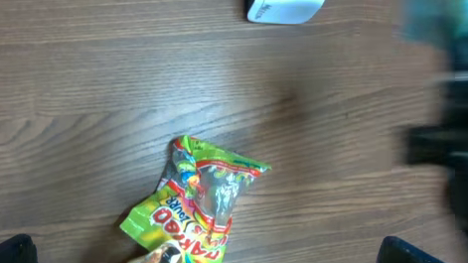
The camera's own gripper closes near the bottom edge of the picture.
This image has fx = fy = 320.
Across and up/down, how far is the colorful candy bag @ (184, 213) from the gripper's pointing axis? The alignment correction needed for the colorful candy bag @ (184, 213) in the gripper frame is 21 millimeters to the left and 165 millimeters down.
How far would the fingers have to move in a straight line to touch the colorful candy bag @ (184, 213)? Around 278 millimeters to the colorful candy bag @ (184, 213).
